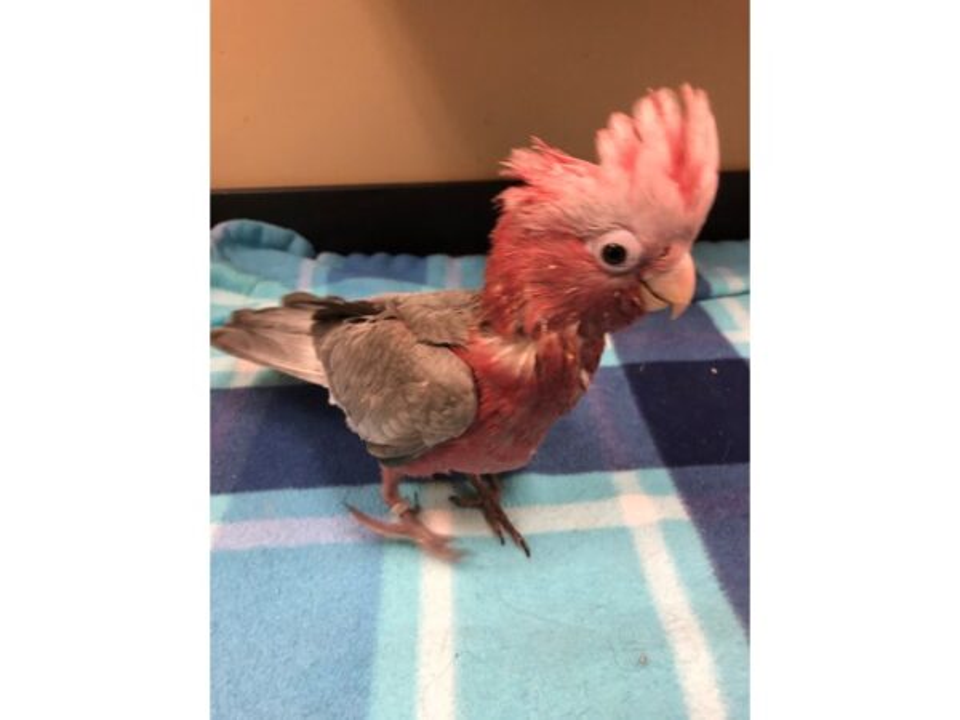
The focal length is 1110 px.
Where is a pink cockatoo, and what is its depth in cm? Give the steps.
Position in the image: (516, 320)
Opposite edges: (352, 512), (717, 143)
Apparent span = sqrt((717 - 352)**2 + (512 - 143)**2) = 519 px
Physical span ~ 24.0 cm
Depth = focal length * physical span / apparent span = 1110 * 24.0 / 519 = 51.3 cm
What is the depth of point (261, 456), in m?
0.666
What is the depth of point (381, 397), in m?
0.554
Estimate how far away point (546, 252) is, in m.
0.486
